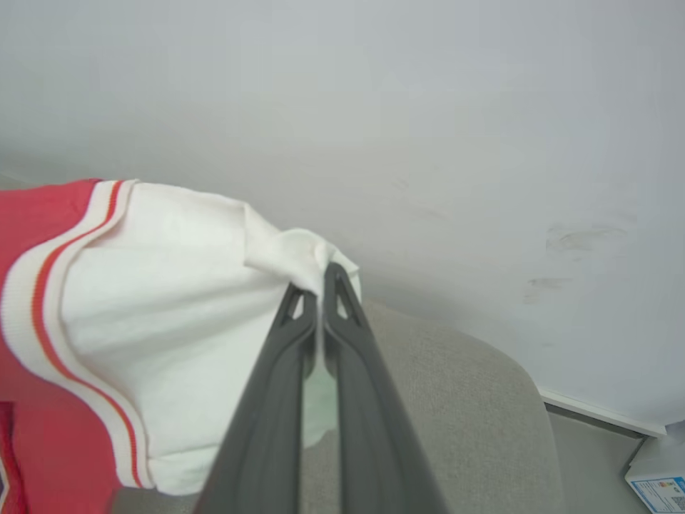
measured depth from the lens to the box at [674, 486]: 67.7 cm
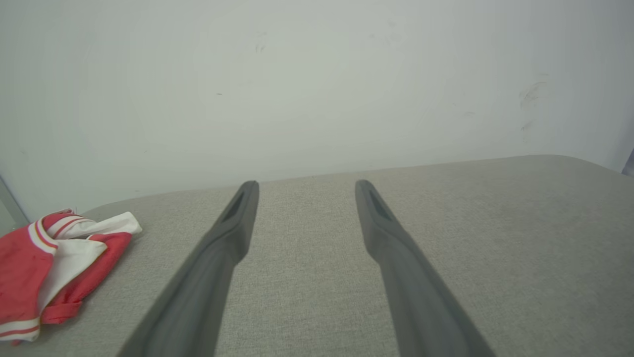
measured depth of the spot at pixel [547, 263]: 25.1 cm
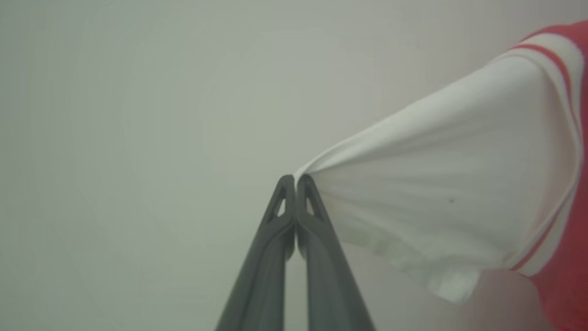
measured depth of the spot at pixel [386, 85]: 25.6 cm
